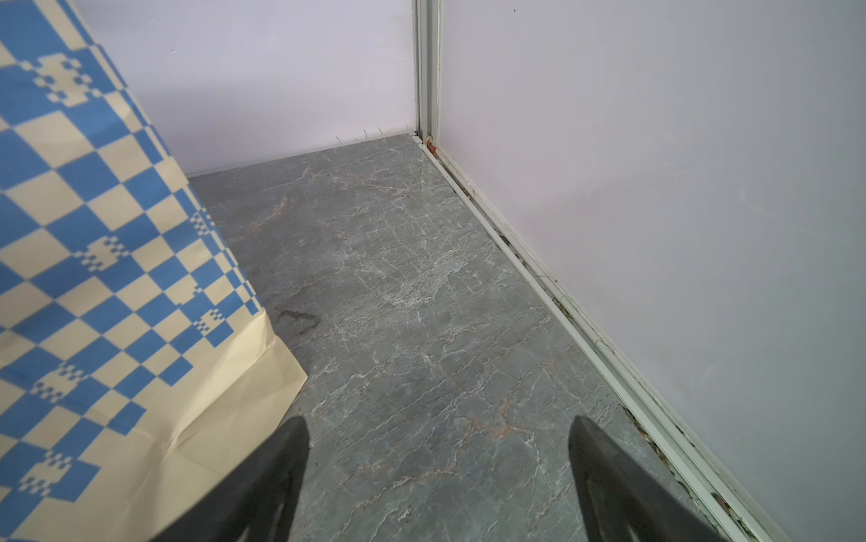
The paper bag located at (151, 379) sits 14 centimetres from the gripper's fingertips.
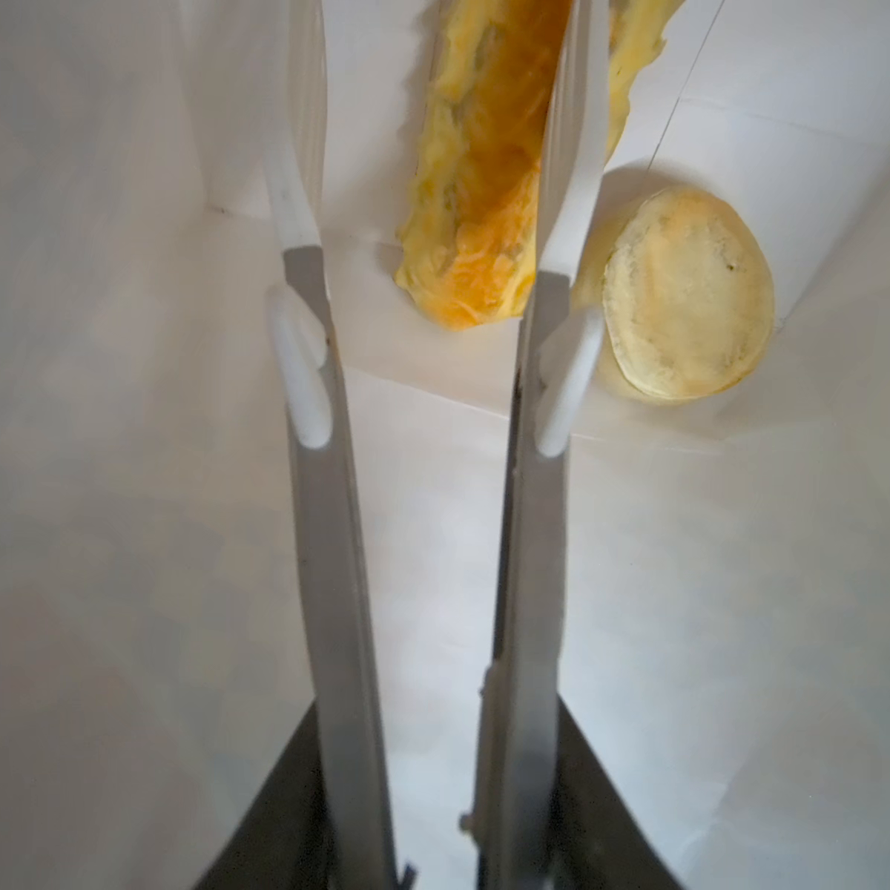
The pale matte bread located at (676, 273) sits 17 centimetres from the gripper's fingertips.
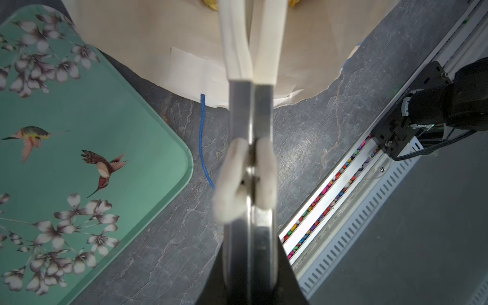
The green tray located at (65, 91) sits 33 centimetres from the gripper's fingertips.
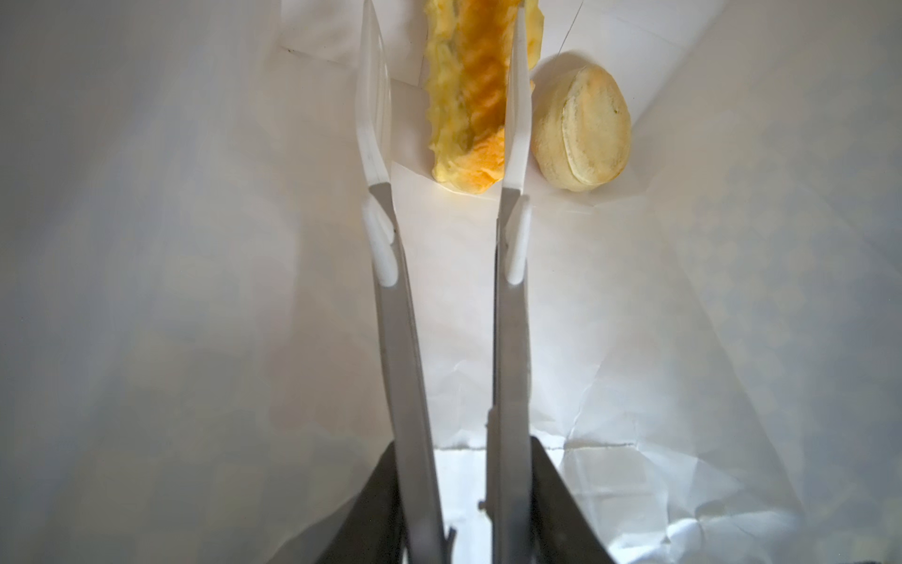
The yellow-orange fake bread located at (471, 26) sits 18 centimetres from the gripper's fingertips.
